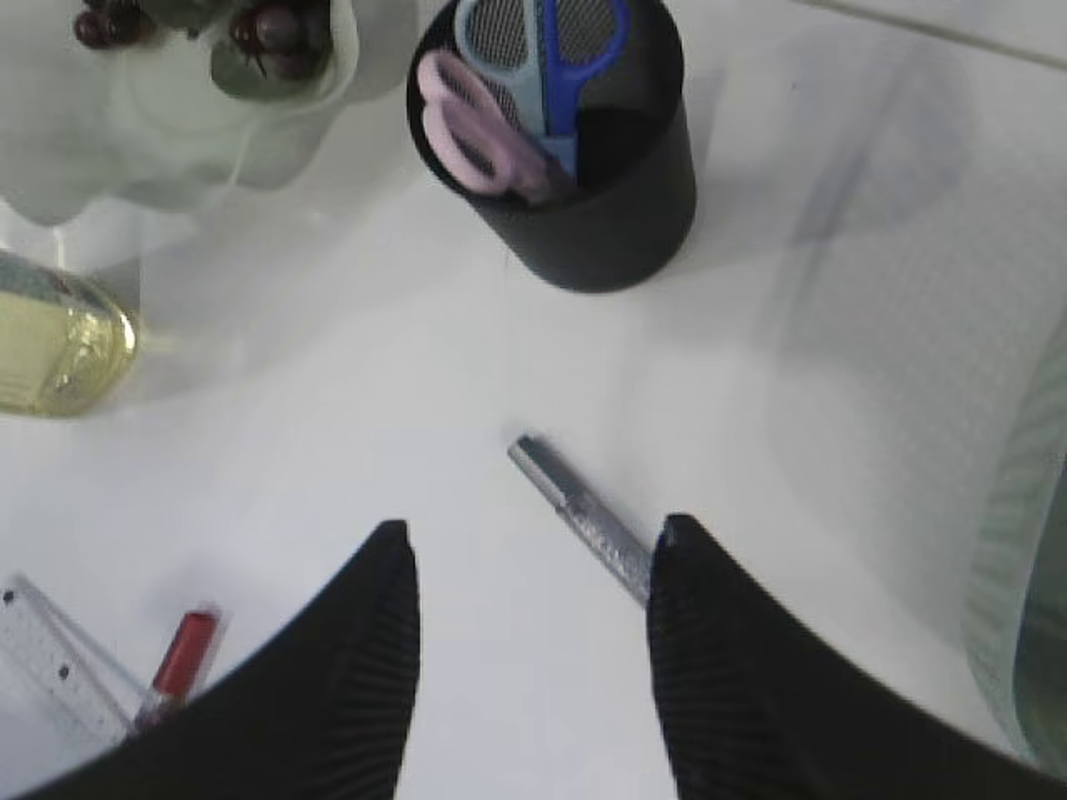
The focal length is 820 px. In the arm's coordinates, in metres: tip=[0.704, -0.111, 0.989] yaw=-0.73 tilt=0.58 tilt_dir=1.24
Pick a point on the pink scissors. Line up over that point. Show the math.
Pink scissors: pixel (490, 159)
Spot straight below the gripper: (647, 486)
Gap right in the picture ≈ -0.037 m
Gap up in the picture ≈ 0.101 m
Picture right, in the arm's axes = (cos(yaw), sin(yaw)) = (cos(-0.73), sin(-0.73)) = (0.745, -0.667)
Picture up, in the arm's axes = (-sin(yaw), cos(yaw)) = (0.667, 0.745)
Move = gap right * picture right + gap up * picture up = -0.037 * (0.745, -0.667) + 0.101 * (0.667, 0.745) = (0.040, 0.100) m
Goal = tip + move = (0.704, -0.111) + (0.040, 0.100) = (0.744, -0.011) m
Distance to move = sqrt(0.040^2 + 0.100^2) = 0.108 m
Lined up already (within 0.02 m)? 0.108 >= 0.02, so no
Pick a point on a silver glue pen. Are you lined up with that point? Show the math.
Silver glue pen: pixel (627, 559)
Spot straight below the gripper: (647, 486)
Gap right in the picture ≈ -0.007 m
Gap up in the picture ≈ -0.027 m
Picture right, in the arm's axes = (cos(yaw), sin(yaw)) = (cos(-0.73), sin(-0.73)) = (0.745, -0.667)
Picture up, in the arm's axes = (-sin(yaw), cos(yaw)) = (0.667, 0.745)
Move = gap right * picture right + gap up * picture up = -0.007 * (0.745, -0.667) + (-0.027) * (0.667, 0.745) = (-0.023, -0.015) m
Goal = tip + move = (0.704, -0.111) + (-0.023, -0.015) = (0.681, -0.126) m
Distance to move = sqrt((-0.023)^2 + (-0.015)^2) = 0.027 m
Lined up (within 0.02 m)? 0.027 >= 0.02, so no
